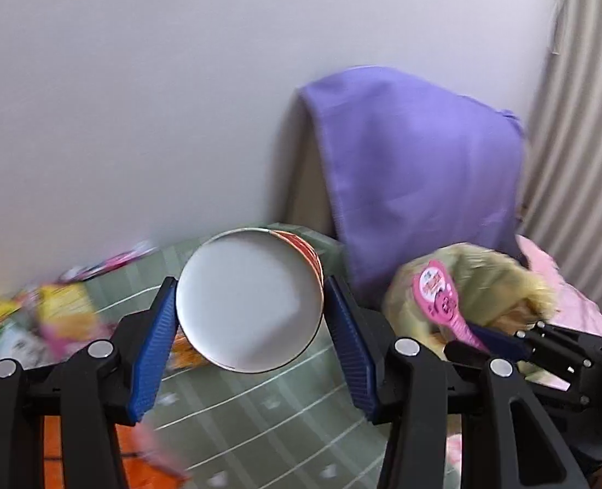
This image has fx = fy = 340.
Roughly how far is the spot at (493, 163) from the red paper cup at (249, 301) in the actual scene in metres? Round it. Answer in JSON.
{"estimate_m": 0.79}
The spot at (162, 400) is how far from the camera in metres? Round it. Answer in JSON.
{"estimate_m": 0.29}
closer to camera: the spot at (6, 281) or the red paper cup at (249, 301)? Answer in JSON.
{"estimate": "red paper cup at (249, 301)"}
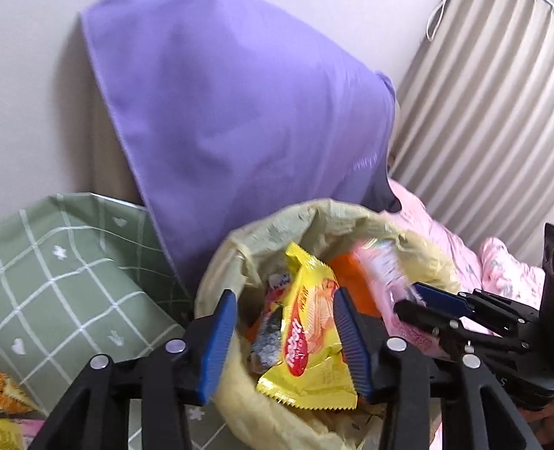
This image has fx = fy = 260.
Roughly how far is the yellow trash bag at (419, 242) from the pink wrapper at (380, 264) in the actual scene in metres? Round it. Answer in JSON.
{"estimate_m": 0.05}
The purple pillow at (243, 110) is how far from the camera in metres? Round it. Answer in JSON.
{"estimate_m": 0.23}
closer to camera: the yellow wafer wrapper at (312, 336) or the spot at (117, 141)? Answer in JSON.
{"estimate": "yellow wafer wrapper at (312, 336)"}
